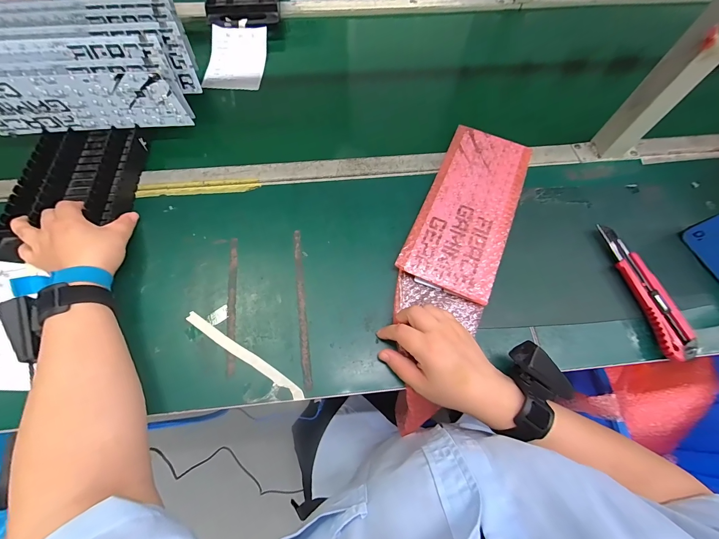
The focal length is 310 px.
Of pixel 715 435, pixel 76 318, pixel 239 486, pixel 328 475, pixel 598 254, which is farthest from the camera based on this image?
pixel 715 435

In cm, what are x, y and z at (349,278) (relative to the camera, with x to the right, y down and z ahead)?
(-1.2, 1.1, 40.4)

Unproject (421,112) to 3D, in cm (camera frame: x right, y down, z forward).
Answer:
(14.2, -36.1, 70.9)

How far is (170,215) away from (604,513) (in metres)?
0.538

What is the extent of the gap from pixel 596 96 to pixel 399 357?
67.0 centimetres

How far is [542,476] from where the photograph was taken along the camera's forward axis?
0.229 meters

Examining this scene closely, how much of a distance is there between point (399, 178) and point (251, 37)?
0.417m

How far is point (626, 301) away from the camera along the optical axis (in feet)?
1.290

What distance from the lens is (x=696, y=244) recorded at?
1.351ft

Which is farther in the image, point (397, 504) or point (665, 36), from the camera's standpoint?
point (665, 36)

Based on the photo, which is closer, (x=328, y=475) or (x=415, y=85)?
(x=328, y=475)

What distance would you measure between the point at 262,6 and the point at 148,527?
78.8cm

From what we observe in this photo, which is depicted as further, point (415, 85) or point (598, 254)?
point (415, 85)

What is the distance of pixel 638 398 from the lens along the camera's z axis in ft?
2.718

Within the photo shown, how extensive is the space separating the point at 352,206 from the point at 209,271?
0.702 ft

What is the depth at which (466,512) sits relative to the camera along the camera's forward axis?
0.705ft

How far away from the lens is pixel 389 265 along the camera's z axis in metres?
0.407

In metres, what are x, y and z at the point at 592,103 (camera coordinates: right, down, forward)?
(0.462, -0.329, 0.611)

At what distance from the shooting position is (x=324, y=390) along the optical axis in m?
0.352

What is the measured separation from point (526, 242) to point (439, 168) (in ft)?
0.650

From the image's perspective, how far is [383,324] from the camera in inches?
14.93

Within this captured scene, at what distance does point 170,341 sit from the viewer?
1.194ft

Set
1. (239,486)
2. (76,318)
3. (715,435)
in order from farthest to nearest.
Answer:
(715,435), (239,486), (76,318)
